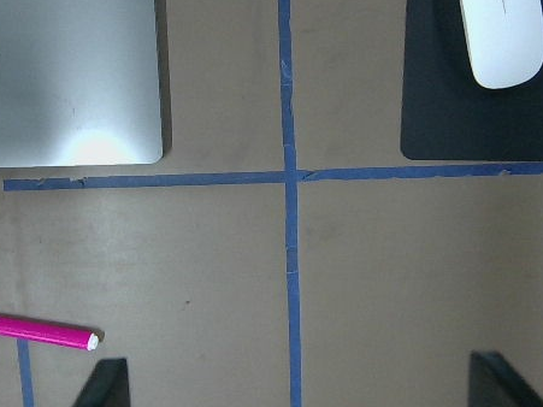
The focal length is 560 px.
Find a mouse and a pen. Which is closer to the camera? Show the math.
Mouse: pixel (500, 13), depth: about 42.5 cm
Pen: pixel (23, 328), depth: about 50.1 cm
Compare the depths: 42.5 < 50.1
Closer: mouse
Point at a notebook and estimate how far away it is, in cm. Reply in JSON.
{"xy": [11, 33], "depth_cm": 46.4}
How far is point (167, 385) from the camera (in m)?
0.509
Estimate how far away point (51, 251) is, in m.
0.498
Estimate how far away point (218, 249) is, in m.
0.488
